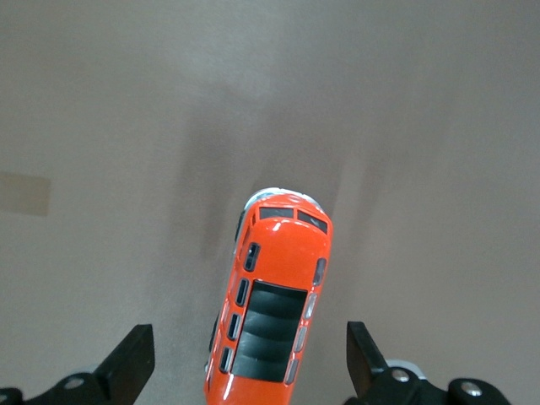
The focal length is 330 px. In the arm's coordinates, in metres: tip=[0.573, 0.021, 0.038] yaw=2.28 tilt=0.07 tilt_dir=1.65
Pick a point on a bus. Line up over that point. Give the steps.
Bus: at (274, 304)
Spot straight below the gripper: (252, 329)
Error right in the image ≈ 0.012 m
Error up in the image ≈ 0.015 m
Image right, in the arm's axes = (cos(yaw), sin(yaw)) = (cos(2.28), sin(2.28)) = (-0.651, 0.759)
Image up, in the arm's axes = (-sin(yaw), cos(yaw)) = (-0.759, -0.651)
Move = error right × image right + error up × image up = 0.012 × (-0.651, 0.759) + 0.015 × (-0.759, -0.651) = (-0.019, -0.001) m
New position = tip + move = (0.573, 0.021) + (-0.019, -0.001) = (0.554, 0.020) m
Distance to move = √((-0.019)² + (-0.001)²) = 0.019 m
Already lined up (within 0.02 m)? 0.019 < 0.02, so yes
